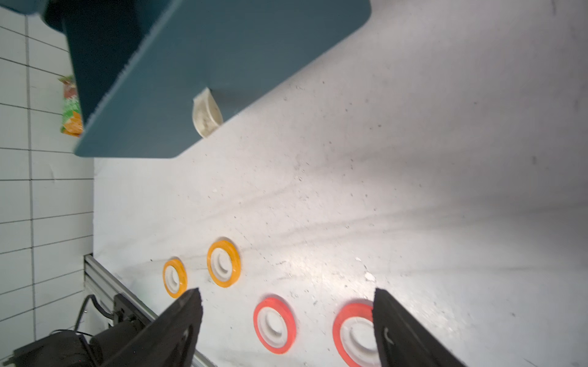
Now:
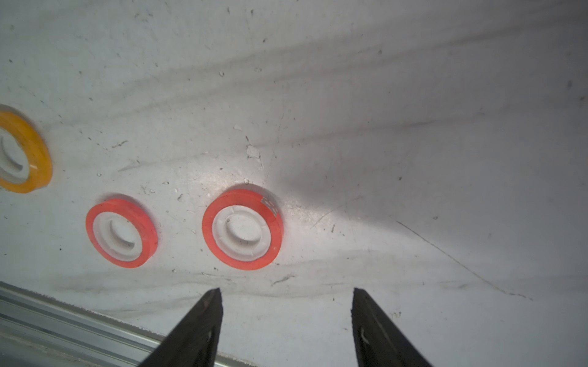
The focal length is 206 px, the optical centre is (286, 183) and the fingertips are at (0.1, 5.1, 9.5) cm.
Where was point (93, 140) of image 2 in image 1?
[266, 259]
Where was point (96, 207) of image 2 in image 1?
[262, 303]
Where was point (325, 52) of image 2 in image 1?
[419, 216]
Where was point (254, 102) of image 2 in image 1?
[369, 244]
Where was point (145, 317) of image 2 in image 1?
out of view
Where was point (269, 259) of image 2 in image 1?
out of view
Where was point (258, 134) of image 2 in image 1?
[373, 264]
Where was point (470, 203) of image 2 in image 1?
out of view
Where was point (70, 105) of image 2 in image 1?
[258, 239]
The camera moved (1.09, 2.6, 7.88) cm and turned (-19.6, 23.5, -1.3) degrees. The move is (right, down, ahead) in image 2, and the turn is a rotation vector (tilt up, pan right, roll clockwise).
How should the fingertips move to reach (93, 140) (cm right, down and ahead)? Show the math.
Match in image 1: (266, 259)
Lens distortion: small
Corrected for the turn = (266, 259) rotated by (19.6, -23.5, 1.3) degrees = (174, 188)
Parallax in x = 174 − 93 = 81 px
Pixels from centre = 174 − 286 = -112 px
Depth = (focal length × move right − pixels from centre × move ahead) ÷ parallax = (206 × 1.09 − (-112) × 7.88) ÷ 81 = (224.54 − (-882.56)) ÷ 81 = 1107.1 ÷ 81 = 13.7 cm
Right of the camera ≈ -12.9 cm
Down from the camera ≈ -2.7 cm
Offset = (right, down, depth) − fingertips = (-12.9, -2.7, 13.7) − (0.1, 5.1, 9.5) = (-13.0, -7.8, 4.2) cm
If I closed now, would that point be between the fingertips? no
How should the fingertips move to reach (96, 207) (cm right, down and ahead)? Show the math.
Match in image 1: (262, 303)
Lens distortion: small
Corrected for the turn = (262, 303) rotated by (19.6, -23.5, 1.3) degrees = (174, 229)
Parallax in x = 174 − 96 = 78 px
Pixels from centre = 174 − 286 = -112 px
Depth = (focal length × move right − pixels from centre × move ahead) ÷ parallax = (206 × 1.09 − (-112) × 7.88) ÷ 78 = (224.54 − (-882.56)) ÷ 78 = 1107.1 ÷ 78 = 14.2 cm
Right of the camera ≈ -13.1 cm
Down from the camera ≈ 1.5 cm
Offset = (right, down, depth) − fingertips = (-13.1, 1.5, 14.2) − (0.1, 5.1, 9.5) = (-13.2, -3.6, 4.7) cm
If I closed now, would that point be between the fingertips? no
